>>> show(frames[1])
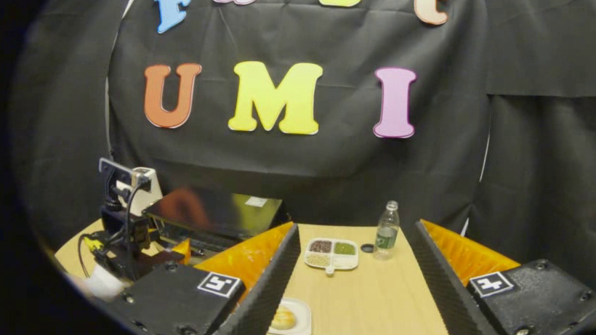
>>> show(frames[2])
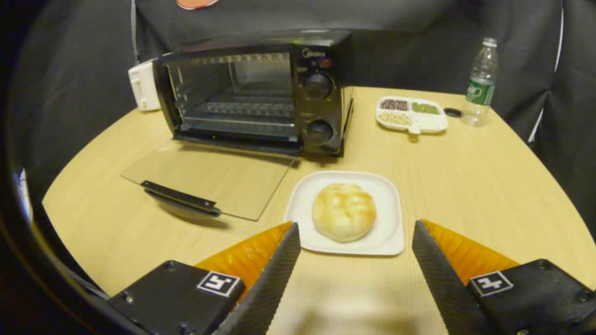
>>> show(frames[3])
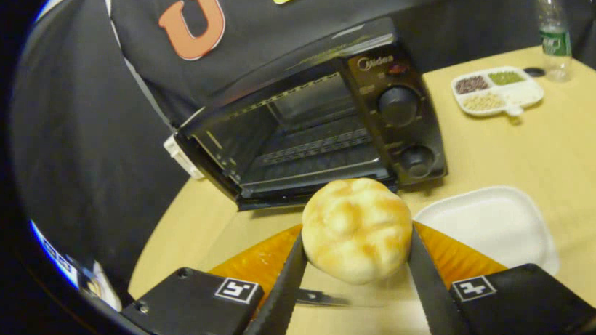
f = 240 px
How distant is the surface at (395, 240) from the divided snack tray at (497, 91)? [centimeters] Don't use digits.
Thirty-eight centimetres.
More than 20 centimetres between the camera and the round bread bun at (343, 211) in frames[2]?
Yes.
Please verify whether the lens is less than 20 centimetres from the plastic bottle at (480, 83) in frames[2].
No.
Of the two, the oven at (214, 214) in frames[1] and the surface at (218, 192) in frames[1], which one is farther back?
The surface at (218, 192) in frames[1].
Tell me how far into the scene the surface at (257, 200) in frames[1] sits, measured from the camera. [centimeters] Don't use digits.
Seventy centimetres.
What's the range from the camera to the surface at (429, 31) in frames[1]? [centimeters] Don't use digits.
Seventy centimetres.
